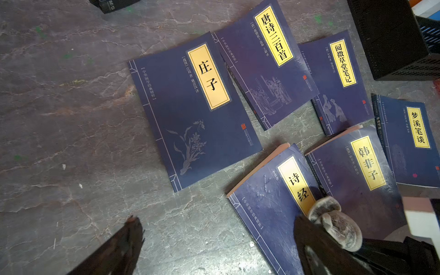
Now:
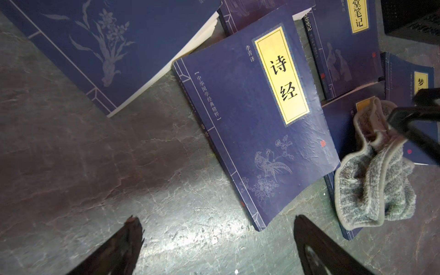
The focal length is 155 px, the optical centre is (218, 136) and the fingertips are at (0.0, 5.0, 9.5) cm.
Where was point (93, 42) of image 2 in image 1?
[184, 148]
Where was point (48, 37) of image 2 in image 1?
[164, 142]
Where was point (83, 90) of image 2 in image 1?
[168, 174]
